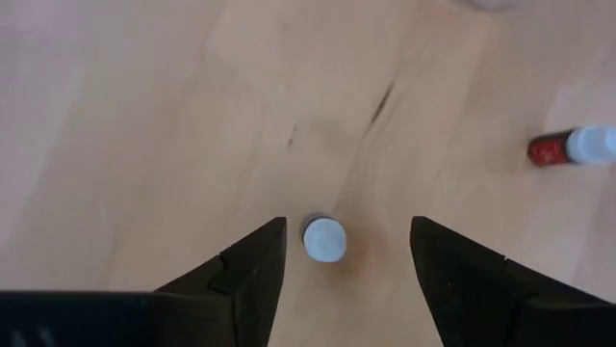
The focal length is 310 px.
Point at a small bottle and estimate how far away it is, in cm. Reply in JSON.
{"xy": [582, 145], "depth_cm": 15.5}
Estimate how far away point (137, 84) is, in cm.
15.8
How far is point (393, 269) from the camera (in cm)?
17.0
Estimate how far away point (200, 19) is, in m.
0.164
